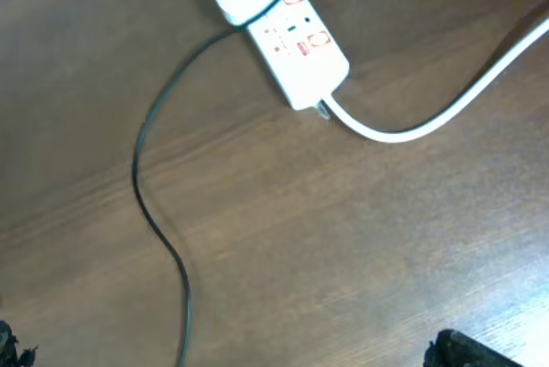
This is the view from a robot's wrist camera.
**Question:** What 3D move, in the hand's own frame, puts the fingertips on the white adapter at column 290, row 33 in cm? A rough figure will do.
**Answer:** right by 6 centimetres, up by 4 centimetres, forward by 38 centimetres

